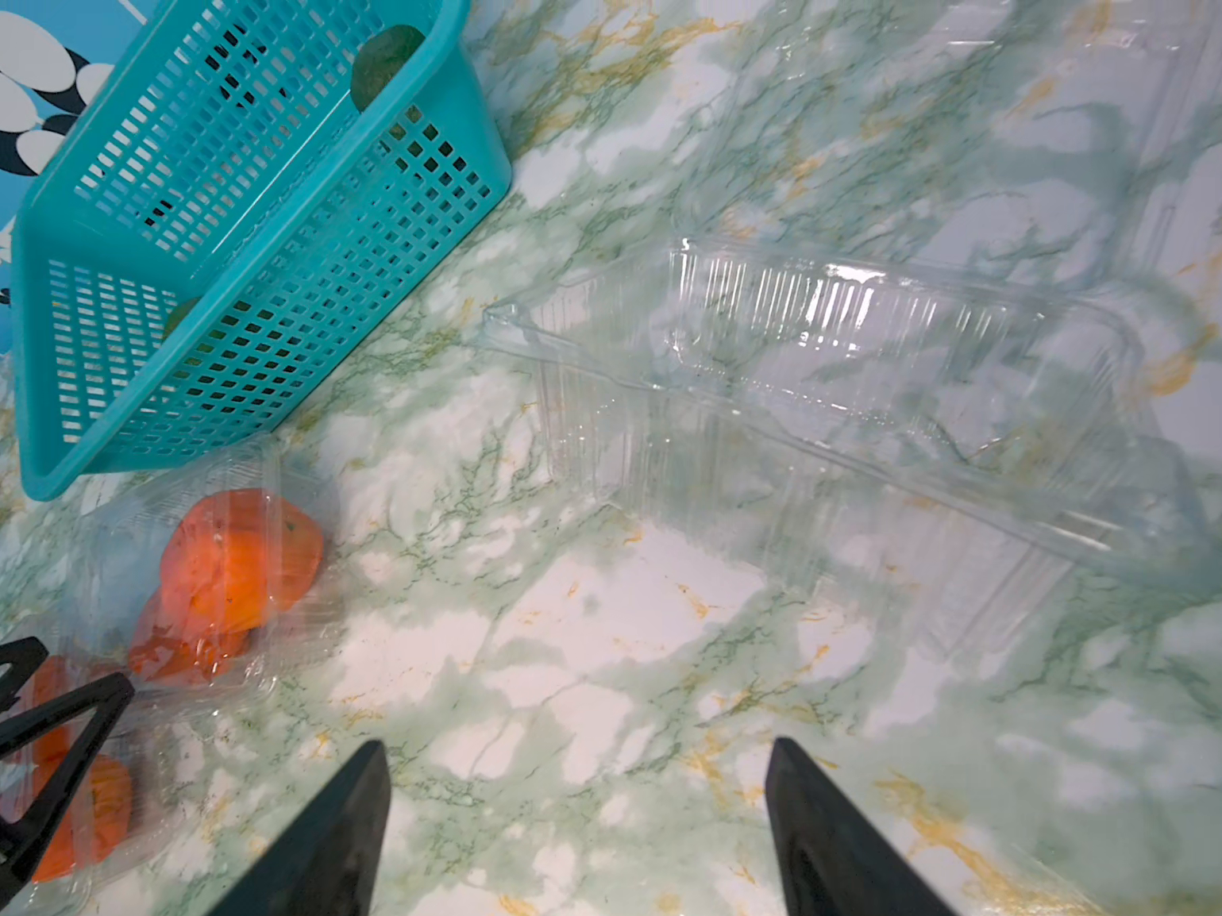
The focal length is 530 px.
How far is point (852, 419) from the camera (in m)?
0.222
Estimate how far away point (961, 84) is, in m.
0.232
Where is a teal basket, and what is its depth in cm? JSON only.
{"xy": [224, 186], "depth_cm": 42.7}
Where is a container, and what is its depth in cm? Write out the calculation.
Pixel: (885, 431)
Opposite edges: (819, 591), (892, 267)
Span in the image = √((892 − 819)² + (591 − 267)²) = 332 px
Actual span ≈ 13.2 cm
Distance from the camera = focal length × actual span / span in the image = 530 × 13.2 / 332 = 21.1 cm
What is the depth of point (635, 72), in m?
0.308
